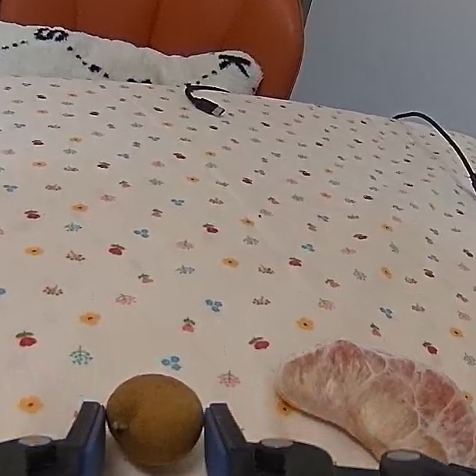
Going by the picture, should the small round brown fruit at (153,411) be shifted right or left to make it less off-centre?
right

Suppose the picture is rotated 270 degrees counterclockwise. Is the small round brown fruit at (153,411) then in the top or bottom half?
top

